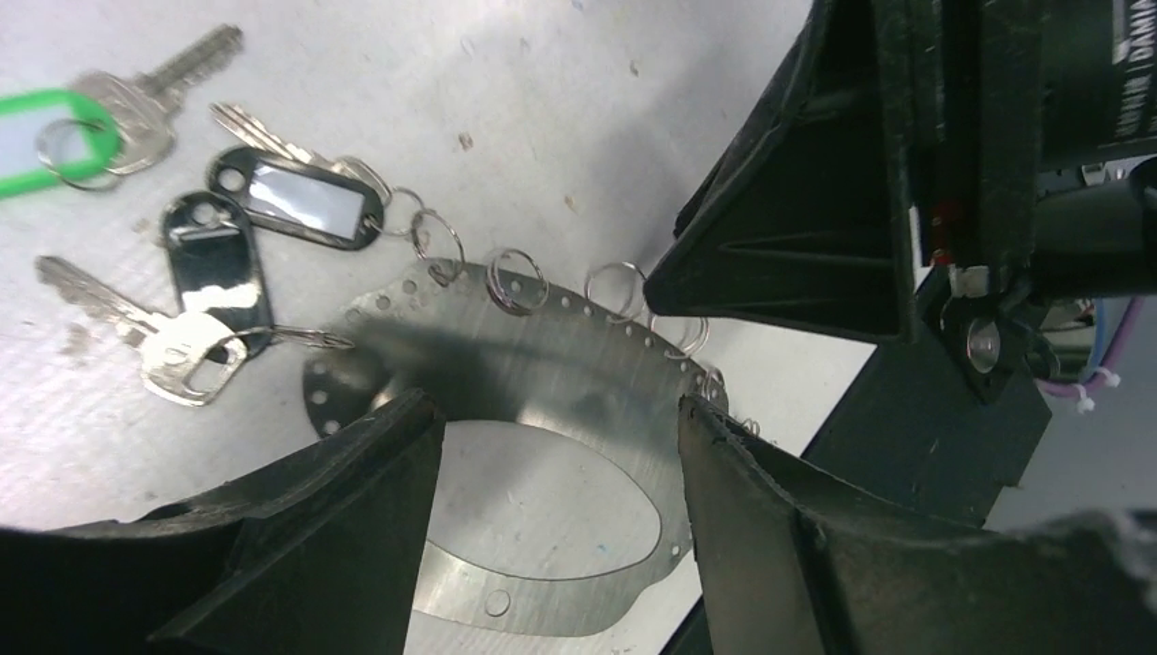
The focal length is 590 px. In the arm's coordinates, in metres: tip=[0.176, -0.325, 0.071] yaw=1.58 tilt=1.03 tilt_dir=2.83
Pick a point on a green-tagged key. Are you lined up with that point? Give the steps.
Green-tagged key: at (82, 149)
Going straight down, the gripper lands at: (483, 393)
Error right in the picture ≈ -0.111 m
Error up in the picture ≈ 0.064 m
Picture right, in the arm's axes = (cos(yaw), sin(yaw)) = (cos(1.58), sin(1.58)) = (-0.009, 1.000)
Picture up, in the arm's axes = (-sin(yaw), cos(yaw)) = (-1.000, -0.009)
Move = error right * picture right + error up * picture up = -0.111 * (-0.009, 1.000) + 0.064 * (-1.000, -0.009) = (-0.063, -0.112) m
Target = tip + move = (0.176, -0.325) + (-0.063, -0.112) = (0.113, -0.437) m
Distance to move = sqrt((-0.063)^2 + (-0.112)^2) = 0.129 m
Lined up (within 0.02 m)? 0.129 >= 0.02, so no
